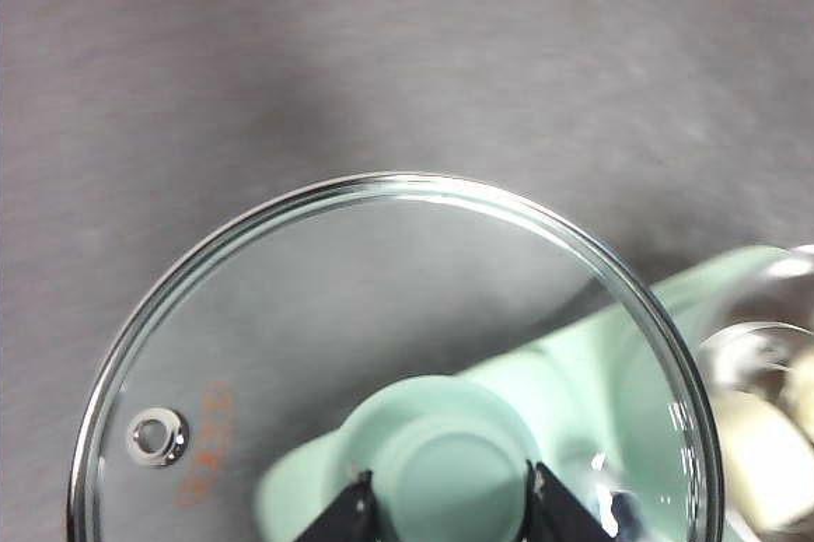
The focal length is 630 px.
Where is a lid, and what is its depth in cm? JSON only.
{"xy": [423, 332], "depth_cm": 39.5}
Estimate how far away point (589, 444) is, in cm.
31.5
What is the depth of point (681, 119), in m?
0.463
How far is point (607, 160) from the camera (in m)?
0.448
